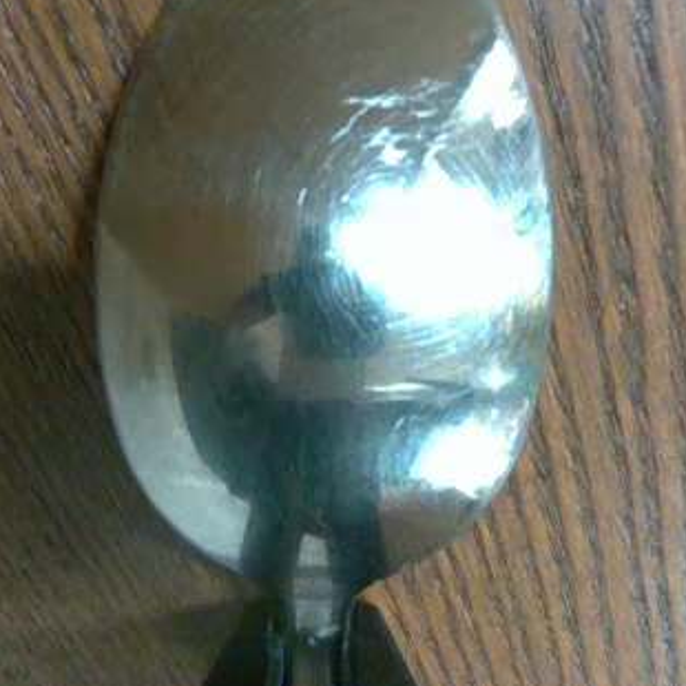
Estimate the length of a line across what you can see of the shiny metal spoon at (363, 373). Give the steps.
Real size ≈ 4.7 cm
Opposite edges: (105, 373), (541, 373)
Size in pixels = 541 − 105 = 436 px
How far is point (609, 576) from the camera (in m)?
0.091
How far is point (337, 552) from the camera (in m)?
0.082
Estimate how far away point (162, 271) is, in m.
0.073
